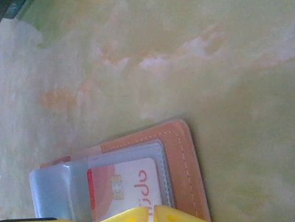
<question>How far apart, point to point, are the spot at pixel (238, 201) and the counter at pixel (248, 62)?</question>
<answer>4.3 centimetres</answer>
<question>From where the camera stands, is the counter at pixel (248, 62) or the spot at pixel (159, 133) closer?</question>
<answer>The counter at pixel (248, 62)</answer>
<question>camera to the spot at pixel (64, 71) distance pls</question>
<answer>17.4 centimetres</answer>
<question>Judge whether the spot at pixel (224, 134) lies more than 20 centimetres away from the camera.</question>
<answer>No</answer>
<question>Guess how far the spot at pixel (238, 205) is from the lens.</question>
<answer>7.8 centimetres</answer>
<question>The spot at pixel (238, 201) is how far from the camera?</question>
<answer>7.8 centimetres</answer>
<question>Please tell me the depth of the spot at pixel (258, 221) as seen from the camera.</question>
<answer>7.3 centimetres</answer>
